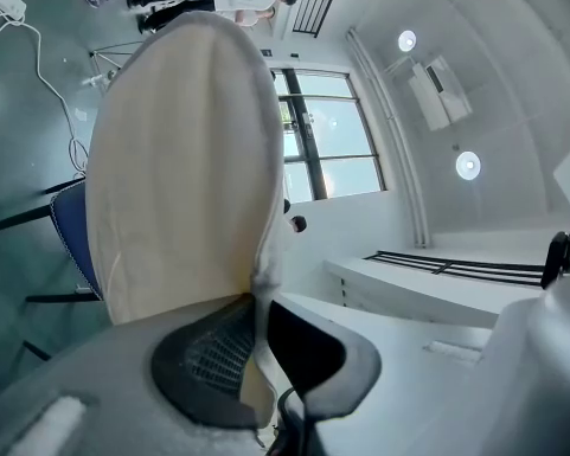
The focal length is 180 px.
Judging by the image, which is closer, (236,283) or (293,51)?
(236,283)

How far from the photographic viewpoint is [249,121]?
3.79 inches

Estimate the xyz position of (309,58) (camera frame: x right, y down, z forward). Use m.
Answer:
(0.748, -3.955, 3.208)

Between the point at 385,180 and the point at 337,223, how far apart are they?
1.813 m

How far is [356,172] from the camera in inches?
149.68

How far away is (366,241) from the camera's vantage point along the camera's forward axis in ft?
11.414

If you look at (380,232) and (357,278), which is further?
(380,232)

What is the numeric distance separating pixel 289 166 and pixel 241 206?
3.545 metres

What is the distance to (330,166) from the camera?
3617mm

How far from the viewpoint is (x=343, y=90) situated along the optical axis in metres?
3.811

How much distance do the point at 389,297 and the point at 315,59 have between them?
5008 mm

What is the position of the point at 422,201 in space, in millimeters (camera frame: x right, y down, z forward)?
(2992, -495, 3471)

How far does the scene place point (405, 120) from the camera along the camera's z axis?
351.2 cm

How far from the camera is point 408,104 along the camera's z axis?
3528mm

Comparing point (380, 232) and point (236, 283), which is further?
point (380, 232)

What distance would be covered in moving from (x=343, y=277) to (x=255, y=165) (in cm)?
303.8

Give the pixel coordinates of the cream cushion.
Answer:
(185, 158)

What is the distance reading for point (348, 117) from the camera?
3829 mm
